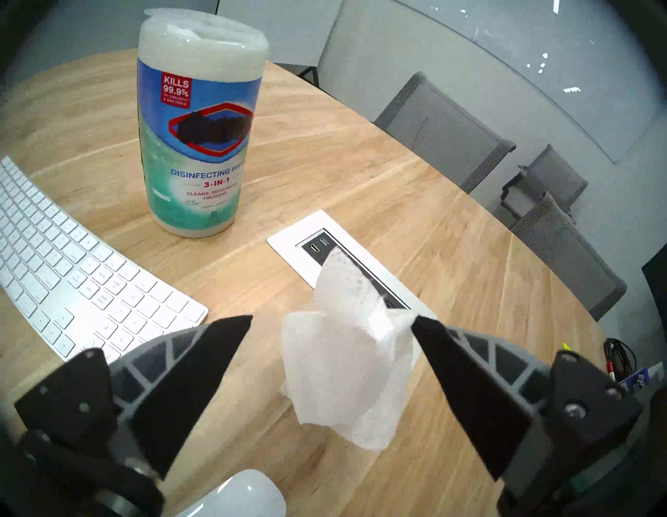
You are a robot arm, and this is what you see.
Q: For this image, determine the depth of point (475, 303).
A: 0.424 m
Q: I want to know how far point (328, 57) is from the camera.
A: 2.302 m
Q: How far away does point (238, 443) sit from the point where this was shot?
A: 0.192 m
Q: Estimate the real-world distance between point (475, 303) and point (328, 57).
A: 2.772 m
Q: What's the camera depth reading for point (242, 86)?
A: 0.186 m
